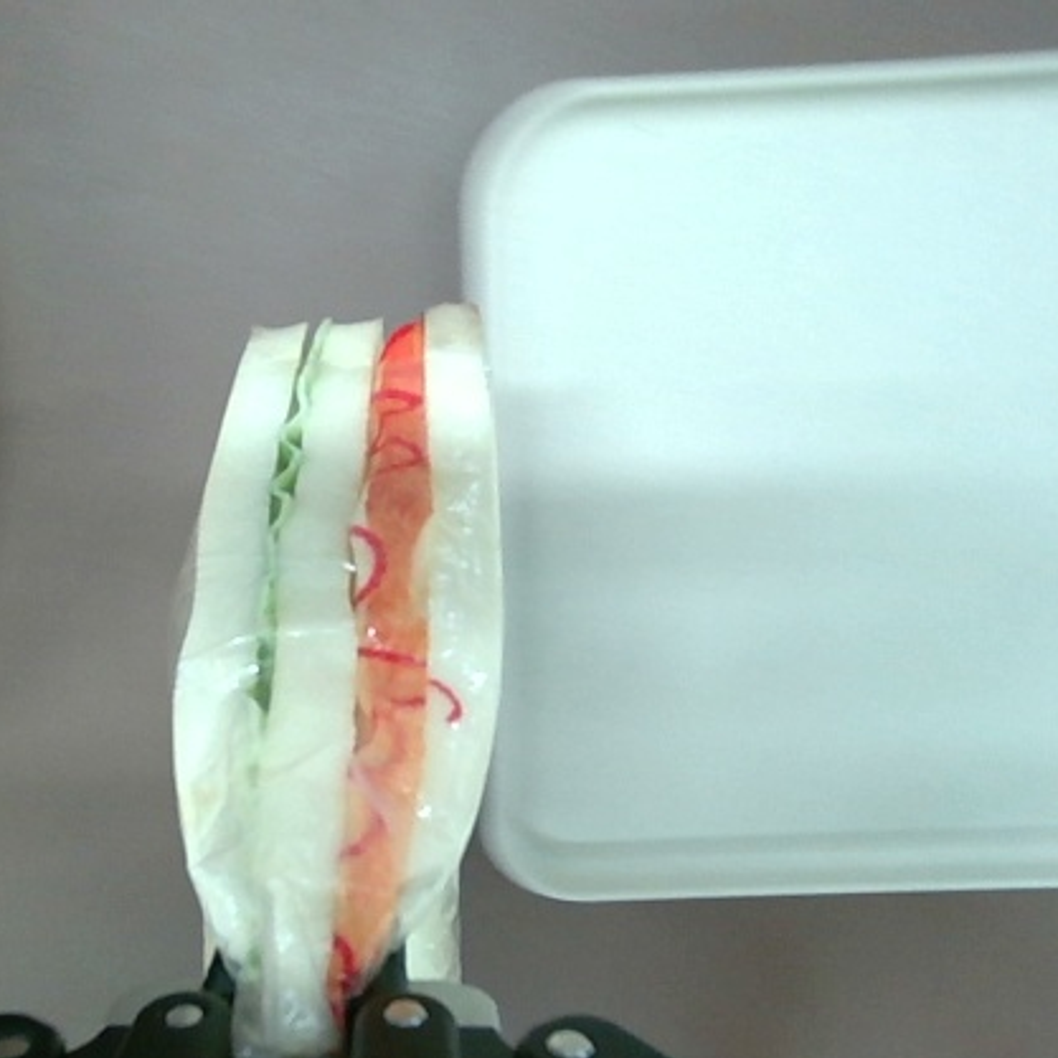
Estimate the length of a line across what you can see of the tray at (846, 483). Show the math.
Actual size ≈ 26.8 cm
Edge pixels: (829, 69), (852, 891)
Size in the image = √((852 − 829)² + (891 − 69)²) = 822 px
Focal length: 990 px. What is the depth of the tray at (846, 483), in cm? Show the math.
Distance from the camera = focal length × actual size ÷ size in the image = 990 × 26.8 ÷ 822 = 32.3 cm
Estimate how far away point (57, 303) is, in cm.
30.7
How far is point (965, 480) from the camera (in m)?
0.313
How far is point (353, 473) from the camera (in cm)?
17.1
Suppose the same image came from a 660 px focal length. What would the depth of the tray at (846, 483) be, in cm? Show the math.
Distance from the camera = focal length × actual size ÷ size in the image = 660 × 26.8 ÷ 822 = 21.5 cm
